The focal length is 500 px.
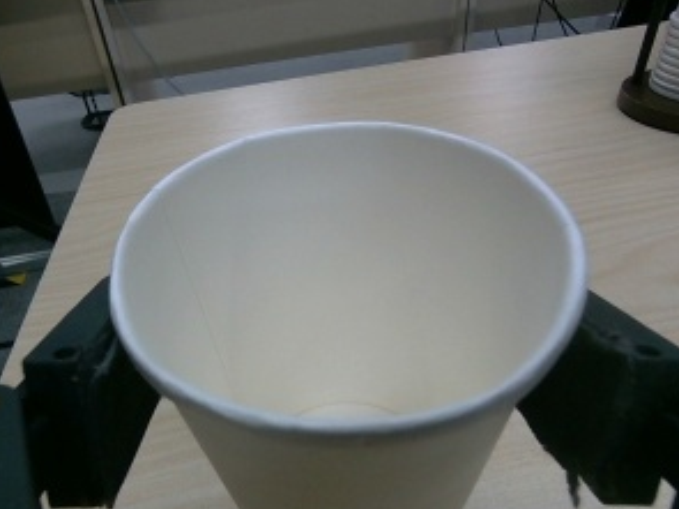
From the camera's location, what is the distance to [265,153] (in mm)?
90

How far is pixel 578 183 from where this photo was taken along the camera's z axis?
0.290 meters

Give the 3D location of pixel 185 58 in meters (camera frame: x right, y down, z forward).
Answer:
(-0.497, -0.630, 1.568)

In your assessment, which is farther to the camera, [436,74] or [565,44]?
[565,44]

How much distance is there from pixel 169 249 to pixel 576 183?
265 millimetres

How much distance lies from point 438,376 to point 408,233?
0.033m

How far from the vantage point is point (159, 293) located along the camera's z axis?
0.079m

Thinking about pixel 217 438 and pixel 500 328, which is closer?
pixel 217 438

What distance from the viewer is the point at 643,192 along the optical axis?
280mm

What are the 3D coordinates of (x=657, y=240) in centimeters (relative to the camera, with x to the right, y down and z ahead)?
(14.6, -0.6, 24.5)

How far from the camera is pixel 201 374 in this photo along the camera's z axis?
92 mm

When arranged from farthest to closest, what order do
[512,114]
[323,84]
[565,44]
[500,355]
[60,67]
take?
[60,67] > [565,44] > [323,84] > [512,114] > [500,355]

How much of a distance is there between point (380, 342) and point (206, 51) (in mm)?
1655

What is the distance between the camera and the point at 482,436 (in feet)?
0.202

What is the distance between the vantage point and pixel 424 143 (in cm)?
8.6

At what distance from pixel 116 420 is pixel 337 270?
0.174ft

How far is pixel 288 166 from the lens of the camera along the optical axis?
0.093 m

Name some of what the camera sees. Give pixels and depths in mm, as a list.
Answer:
- cup (346, 328): 119 mm
